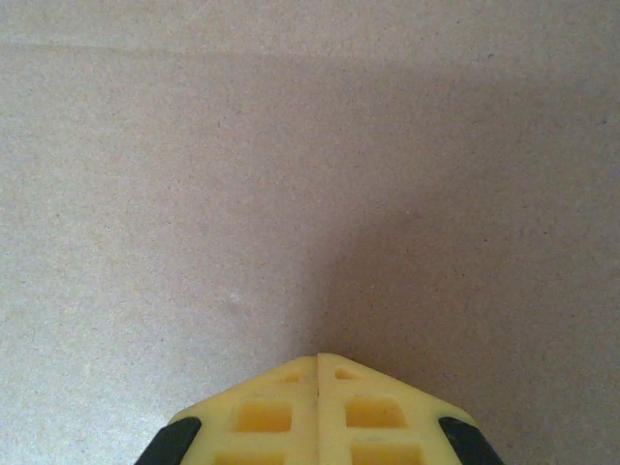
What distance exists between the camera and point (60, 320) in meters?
0.11

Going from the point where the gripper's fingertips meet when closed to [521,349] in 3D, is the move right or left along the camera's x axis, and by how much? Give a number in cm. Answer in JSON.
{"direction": "right", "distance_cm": 4.6}

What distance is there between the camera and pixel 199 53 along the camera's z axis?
10.2 centimetres

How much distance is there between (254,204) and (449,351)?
60mm

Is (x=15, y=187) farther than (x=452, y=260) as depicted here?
Yes

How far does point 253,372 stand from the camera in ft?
0.33

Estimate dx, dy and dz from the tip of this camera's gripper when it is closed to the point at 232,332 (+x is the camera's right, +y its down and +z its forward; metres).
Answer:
(-0.022, -0.009, 0.007)

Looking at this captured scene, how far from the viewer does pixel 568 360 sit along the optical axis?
8.4 centimetres

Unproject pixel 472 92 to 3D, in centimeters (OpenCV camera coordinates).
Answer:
(3.8, -3.3, 8.8)

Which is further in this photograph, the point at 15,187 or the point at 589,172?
the point at 15,187

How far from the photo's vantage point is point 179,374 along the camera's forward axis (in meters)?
0.10

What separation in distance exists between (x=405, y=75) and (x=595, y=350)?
0.07 metres

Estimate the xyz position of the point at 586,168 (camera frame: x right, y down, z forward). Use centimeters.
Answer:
(6.1, -1.5, 8.3)

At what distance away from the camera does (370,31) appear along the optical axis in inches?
3.66

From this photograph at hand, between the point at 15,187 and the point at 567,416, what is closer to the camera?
the point at 567,416

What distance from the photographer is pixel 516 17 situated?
8.6 cm

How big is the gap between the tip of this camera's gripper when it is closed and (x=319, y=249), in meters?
0.03

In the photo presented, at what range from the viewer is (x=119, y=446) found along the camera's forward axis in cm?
10.7

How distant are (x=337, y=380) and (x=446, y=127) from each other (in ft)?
0.20

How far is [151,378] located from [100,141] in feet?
0.22

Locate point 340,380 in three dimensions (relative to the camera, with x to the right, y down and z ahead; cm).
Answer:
(0.6, 2.9, 7.7)

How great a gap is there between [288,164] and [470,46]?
5.1cm

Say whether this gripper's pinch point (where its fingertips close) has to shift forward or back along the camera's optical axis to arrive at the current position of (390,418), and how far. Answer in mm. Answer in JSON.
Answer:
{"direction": "back", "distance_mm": 22}

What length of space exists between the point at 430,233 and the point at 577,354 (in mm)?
41

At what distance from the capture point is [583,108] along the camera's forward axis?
0.08 metres
